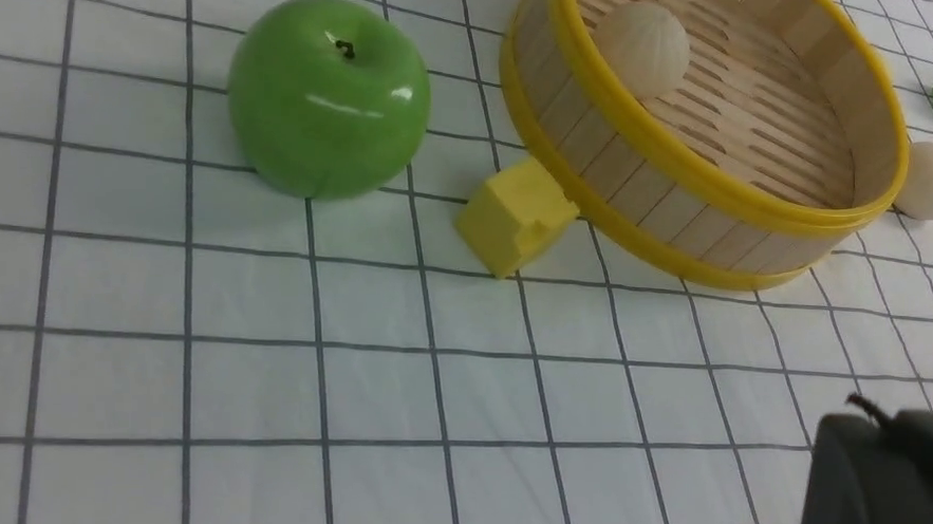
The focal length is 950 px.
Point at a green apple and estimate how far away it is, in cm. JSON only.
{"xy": [329, 82], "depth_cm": 36.0}
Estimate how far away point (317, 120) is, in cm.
36.3
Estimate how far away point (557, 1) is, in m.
0.467
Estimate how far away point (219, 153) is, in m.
0.399
